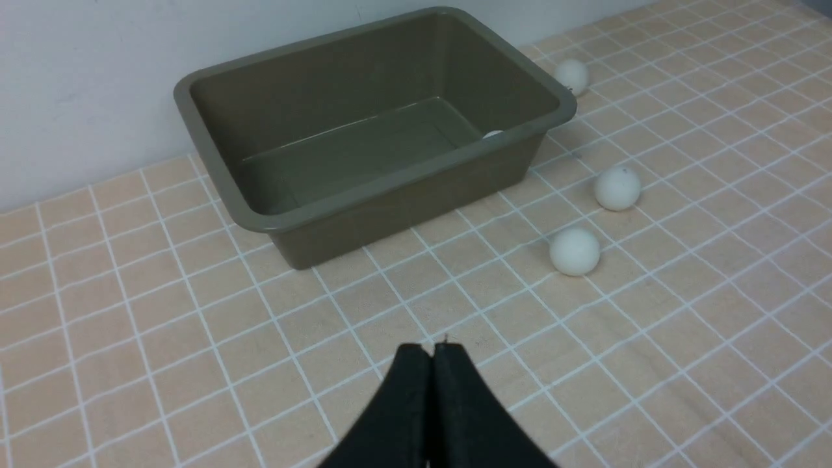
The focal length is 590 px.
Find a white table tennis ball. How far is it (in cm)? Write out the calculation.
Position in the image: (573, 247)
Endpoints: (549, 251), (599, 251)
Size in pixels = 599 - 549 = 50 px
True size: about 4.0 cm
Distance = focal length * true size / size in pixels = 590 * 4.0 / 50 = 47.2 cm
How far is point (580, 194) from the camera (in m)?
0.577
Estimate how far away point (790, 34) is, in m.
0.812
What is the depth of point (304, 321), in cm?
46.8
